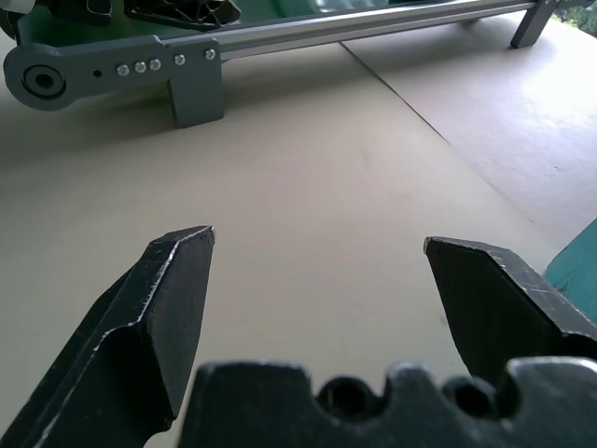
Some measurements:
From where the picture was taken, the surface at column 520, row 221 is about 24.3 cm away.
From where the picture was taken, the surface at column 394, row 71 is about 37.4 cm away.
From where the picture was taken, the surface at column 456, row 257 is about 8.8 cm away.
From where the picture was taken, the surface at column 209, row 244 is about 10.1 cm away.
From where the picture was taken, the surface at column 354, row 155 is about 28.6 cm away.
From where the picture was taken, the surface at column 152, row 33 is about 26.8 cm away.
